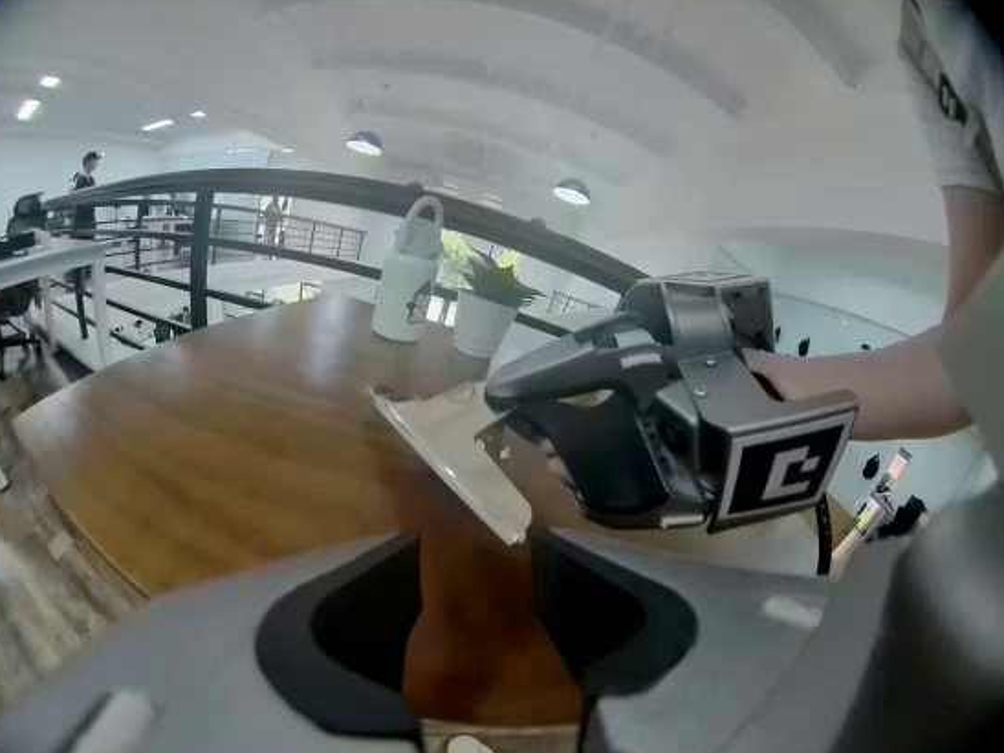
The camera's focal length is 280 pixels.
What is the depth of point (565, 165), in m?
3.555
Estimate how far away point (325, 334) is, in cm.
35.8
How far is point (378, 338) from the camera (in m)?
0.405
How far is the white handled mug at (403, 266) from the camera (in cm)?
39.9
